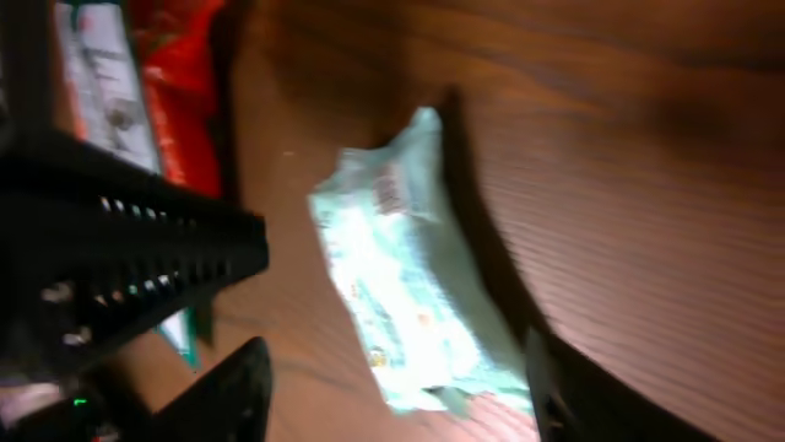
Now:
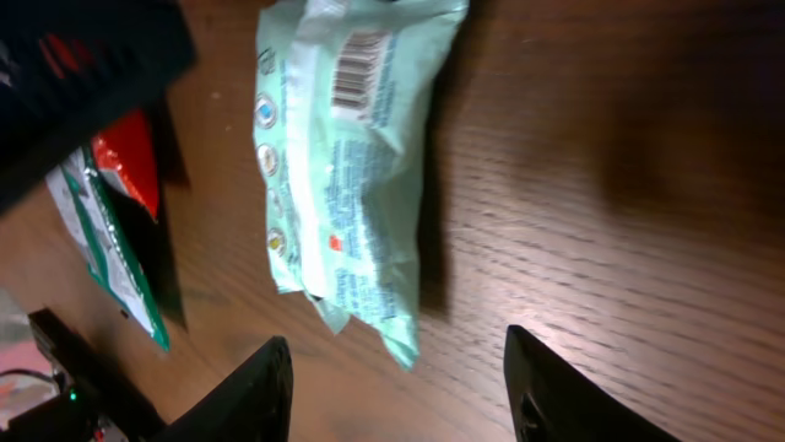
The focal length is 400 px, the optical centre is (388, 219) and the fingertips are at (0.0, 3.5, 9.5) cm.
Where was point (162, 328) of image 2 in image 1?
[193, 349]
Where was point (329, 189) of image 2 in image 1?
[404, 277]
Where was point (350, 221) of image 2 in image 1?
[429, 292]
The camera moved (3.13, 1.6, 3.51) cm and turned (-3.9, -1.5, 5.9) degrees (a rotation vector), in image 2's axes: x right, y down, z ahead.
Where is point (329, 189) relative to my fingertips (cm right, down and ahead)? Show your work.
Same point in image 1: (404, 277)
Lens distortion: small
Corrected for the turn = (404, 277) rotated by (3.9, 1.5, -5.9) degrees = (419, 247)
Disparity in x = 419 − 329 = 90 px
Pixels from centre = 419 − 388 = 31 px
Depth = (focal length × move right − pixels from centre × move ahead) ÷ disparity = (400 × 3.13 − 31 × 3.51) ÷ 90 = (1252 − 108.81) ÷ 90 = 1143.19 ÷ 90 = 12.7 cm
Right of the camera = (x − centre x) × depth ÷ focal length = (329 − 388) × 12.7 ÷ 400 = -1.9 cm
Down from the camera = (y − centre y) × depth ÷ focal length = (189 − 219) × 12.7 ÷ 400 = -1.0 cm
From the fingertips = (right, down, depth) − fingertips = (-1.9, -1.0, 12.7) − (0.0, 3.5, 9.5) = (-1.9, -4.5, 3.2) cm
Between the fingers? no
